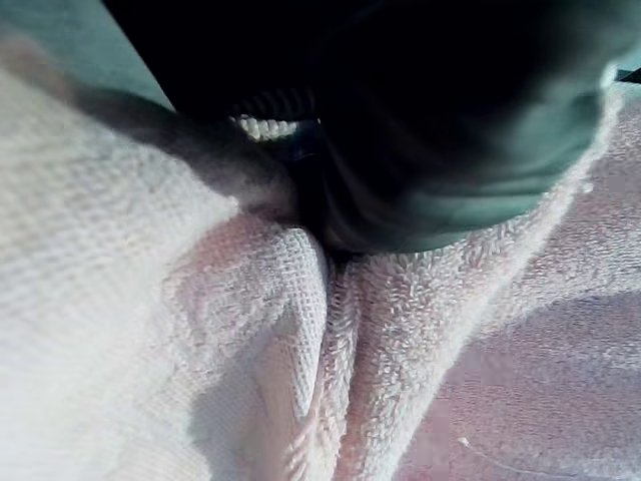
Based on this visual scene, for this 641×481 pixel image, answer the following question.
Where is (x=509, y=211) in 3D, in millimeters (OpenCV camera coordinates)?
(43, -9, 71)

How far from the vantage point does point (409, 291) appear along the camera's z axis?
0.245ft

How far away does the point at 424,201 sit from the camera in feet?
0.213

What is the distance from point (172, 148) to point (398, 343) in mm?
70

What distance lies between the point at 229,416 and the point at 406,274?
58 mm

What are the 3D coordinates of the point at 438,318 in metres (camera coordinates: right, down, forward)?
(0.028, 0.017, 0.078)

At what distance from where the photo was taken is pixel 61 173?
0.182 ft

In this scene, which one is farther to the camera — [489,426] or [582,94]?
[489,426]

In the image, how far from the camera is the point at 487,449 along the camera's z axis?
0.357ft

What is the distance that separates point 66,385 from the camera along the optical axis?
62 mm

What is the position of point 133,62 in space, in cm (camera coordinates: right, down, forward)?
(-4.4, -4.3, 6.8)

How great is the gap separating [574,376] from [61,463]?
0.522 feet

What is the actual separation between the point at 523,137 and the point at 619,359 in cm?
10.9

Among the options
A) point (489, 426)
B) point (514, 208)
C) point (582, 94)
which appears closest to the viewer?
point (582, 94)

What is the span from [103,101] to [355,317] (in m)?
0.072

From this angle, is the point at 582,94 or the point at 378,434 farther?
the point at 378,434

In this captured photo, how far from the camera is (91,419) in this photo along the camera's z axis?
68 mm

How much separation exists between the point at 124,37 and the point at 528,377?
0.158 m

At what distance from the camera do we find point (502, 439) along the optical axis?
0.109 m

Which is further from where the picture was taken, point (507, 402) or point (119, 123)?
point (507, 402)

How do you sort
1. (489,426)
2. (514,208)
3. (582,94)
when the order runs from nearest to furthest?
(582,94) → (514,208) → (489,426)

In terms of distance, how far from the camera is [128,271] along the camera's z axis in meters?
0.066

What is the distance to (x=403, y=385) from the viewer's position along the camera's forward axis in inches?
2.97
